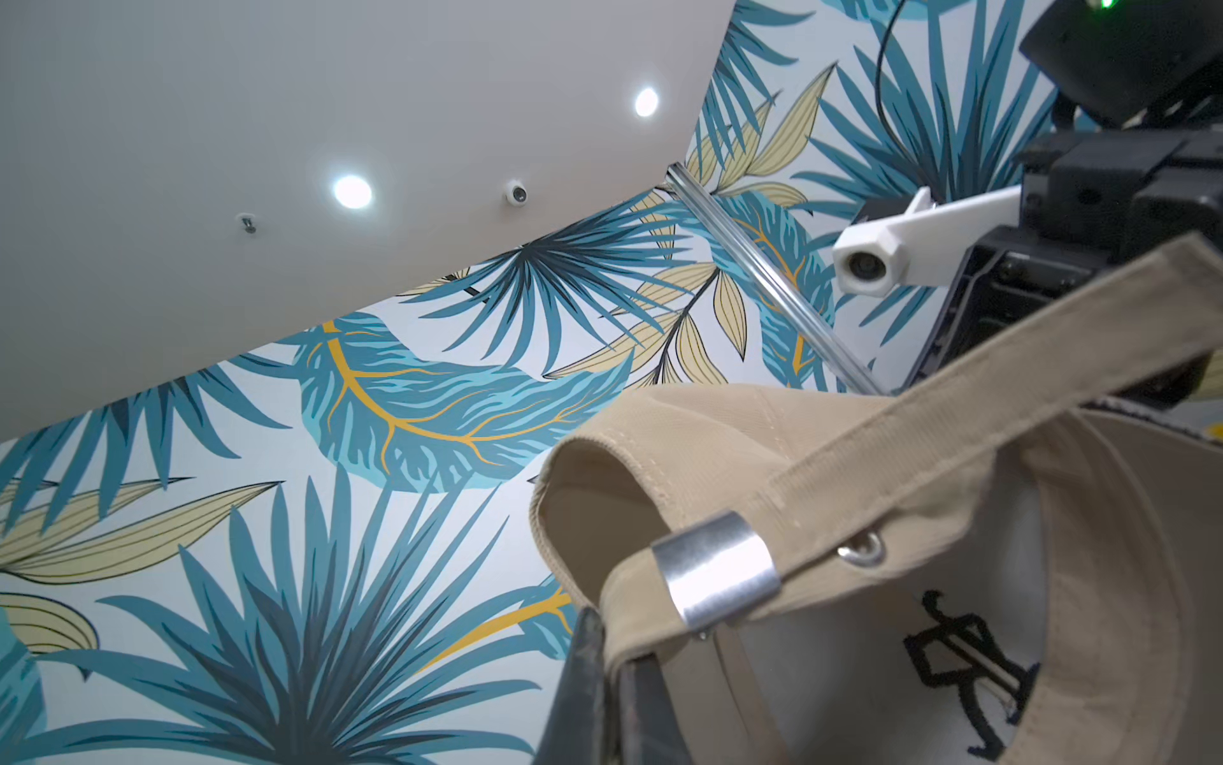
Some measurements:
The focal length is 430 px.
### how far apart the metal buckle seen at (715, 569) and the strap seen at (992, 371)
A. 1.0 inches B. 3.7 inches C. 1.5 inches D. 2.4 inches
D. 2.4 inches

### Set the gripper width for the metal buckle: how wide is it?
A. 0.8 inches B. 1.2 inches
A. 0.8 inches

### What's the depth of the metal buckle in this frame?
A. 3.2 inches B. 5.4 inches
A. 3.2 inches

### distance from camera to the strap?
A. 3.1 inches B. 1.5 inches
A. 3.1 inches

